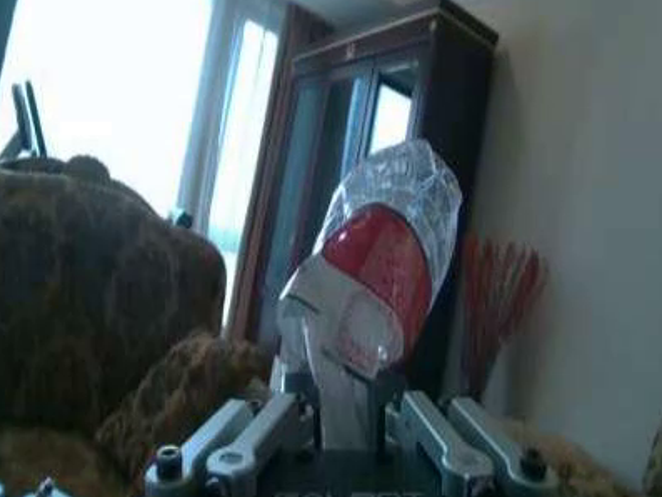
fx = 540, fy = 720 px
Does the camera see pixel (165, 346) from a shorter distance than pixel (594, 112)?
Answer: Yes.
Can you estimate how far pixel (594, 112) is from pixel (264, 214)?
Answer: 2.35 metres.
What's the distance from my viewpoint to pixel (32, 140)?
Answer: 2.56 metres.
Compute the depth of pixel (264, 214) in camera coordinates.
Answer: 4.06 metres.
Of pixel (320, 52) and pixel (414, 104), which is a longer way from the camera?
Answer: Pixel (320, 52).
